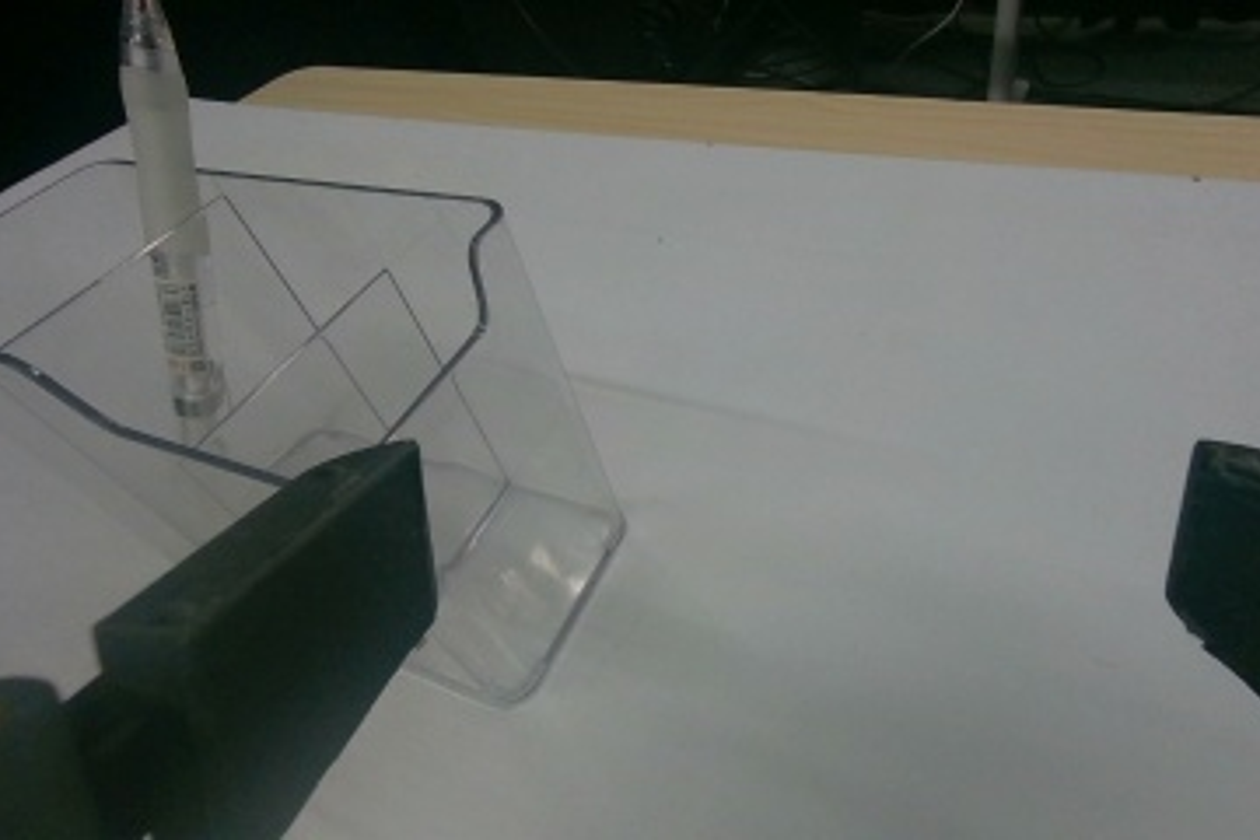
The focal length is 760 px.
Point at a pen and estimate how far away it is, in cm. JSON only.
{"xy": [169, 166], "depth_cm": 17.3}
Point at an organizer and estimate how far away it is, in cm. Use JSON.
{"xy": [379, 341], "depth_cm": 17.4}
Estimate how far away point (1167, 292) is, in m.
0.240
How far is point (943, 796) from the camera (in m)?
0.153
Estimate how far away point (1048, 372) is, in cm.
22.6
